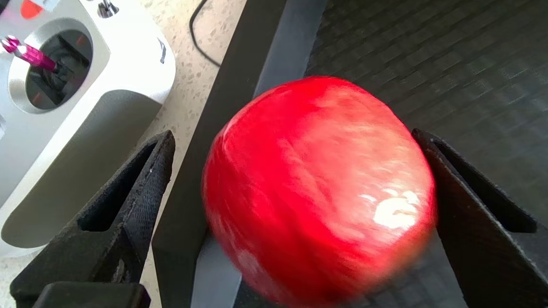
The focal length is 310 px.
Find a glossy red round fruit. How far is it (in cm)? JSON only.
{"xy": [318, 191], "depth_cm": 8.3}
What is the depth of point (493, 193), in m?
0.083
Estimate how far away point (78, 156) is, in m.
0.169
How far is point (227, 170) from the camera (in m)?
0.096
